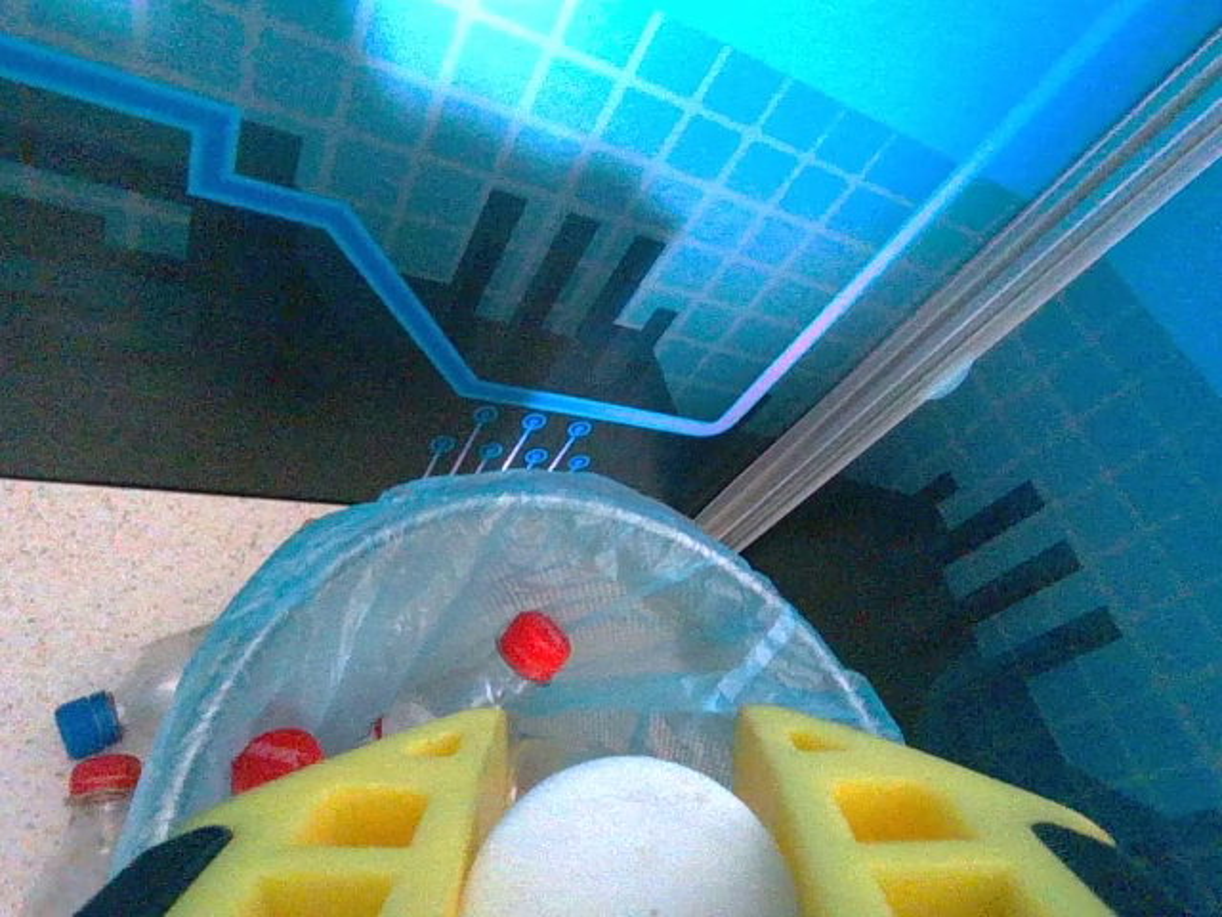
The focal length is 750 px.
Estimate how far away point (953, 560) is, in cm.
50.9
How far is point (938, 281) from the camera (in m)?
0.493
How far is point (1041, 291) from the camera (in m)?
0.463
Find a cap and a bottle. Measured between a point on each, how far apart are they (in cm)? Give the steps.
Cap: pixel (531, 644), depth ≈ 32.2 cm
Bottle: pixel (73, 877), depth ≈ 37.2 cm
Difference in the image plane ≈ 26.9 cm
Depth difference = 37.2 − 32.2 = 5.0 cm
Distance = √(difference in the image plane² + depth difference²) = √(26.9² + 5.0²) = 27.4 cm
